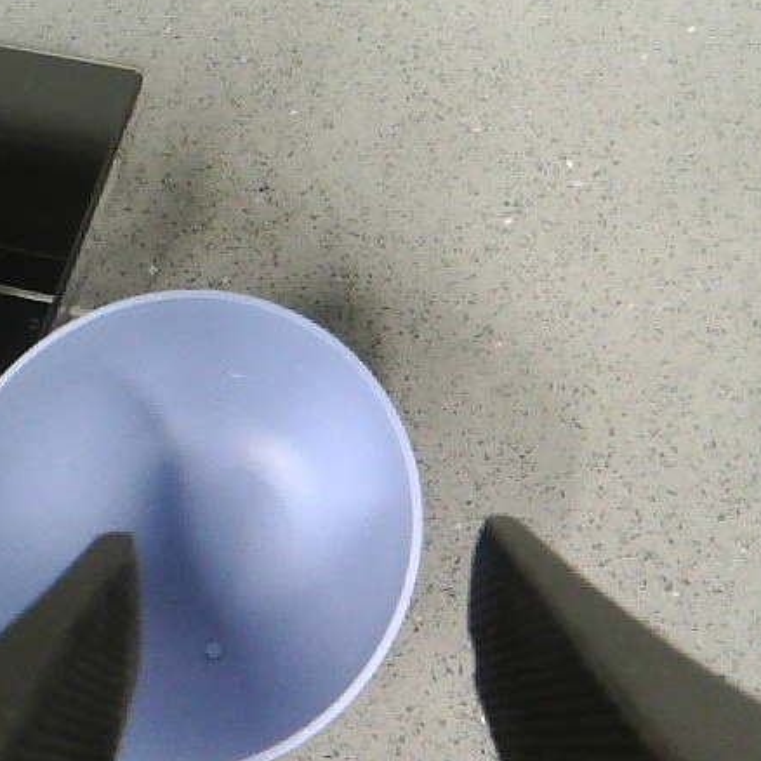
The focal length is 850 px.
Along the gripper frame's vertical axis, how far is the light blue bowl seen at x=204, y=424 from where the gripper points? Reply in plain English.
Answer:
The TCP, moving up or down in the gripper frame to center on the light blue bowl seen at x=204, y=424, needs to go 0.069 m down.
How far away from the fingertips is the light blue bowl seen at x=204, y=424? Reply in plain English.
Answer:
The fingertips are 0.213 m from the light blue bowl.
